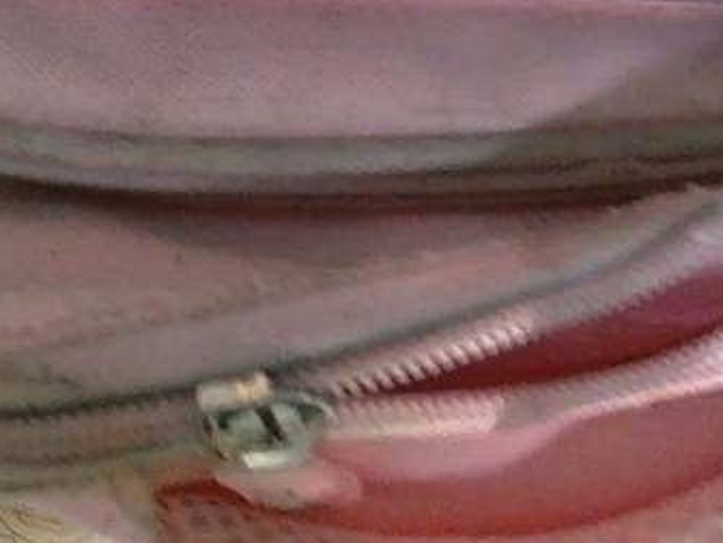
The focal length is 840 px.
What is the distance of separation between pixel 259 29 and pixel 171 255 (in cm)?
3.2

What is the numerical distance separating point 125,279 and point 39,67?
28 mm

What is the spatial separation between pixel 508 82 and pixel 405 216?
2.3 centimetres

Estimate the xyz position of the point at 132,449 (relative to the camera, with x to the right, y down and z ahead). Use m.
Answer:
(-0.030, 0.023, 0.107)

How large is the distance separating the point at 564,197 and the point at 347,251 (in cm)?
3.3

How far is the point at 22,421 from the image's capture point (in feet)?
0.35

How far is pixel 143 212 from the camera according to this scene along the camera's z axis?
112 millimetres

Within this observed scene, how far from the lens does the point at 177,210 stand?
11.2 cm

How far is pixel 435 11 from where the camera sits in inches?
4.51

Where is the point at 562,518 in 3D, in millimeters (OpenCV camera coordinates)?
(29, 36, 122)

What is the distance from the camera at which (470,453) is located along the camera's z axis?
0.12 m

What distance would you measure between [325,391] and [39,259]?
4.1 cm

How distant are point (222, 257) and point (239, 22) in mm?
31

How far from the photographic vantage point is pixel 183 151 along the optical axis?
10.7cm

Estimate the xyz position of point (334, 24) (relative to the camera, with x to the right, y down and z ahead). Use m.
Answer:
(-0.004, -0.033, 0.112)

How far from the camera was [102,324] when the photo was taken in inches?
4.02

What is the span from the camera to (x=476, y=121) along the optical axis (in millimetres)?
114

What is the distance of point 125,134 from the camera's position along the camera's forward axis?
0.347 feet
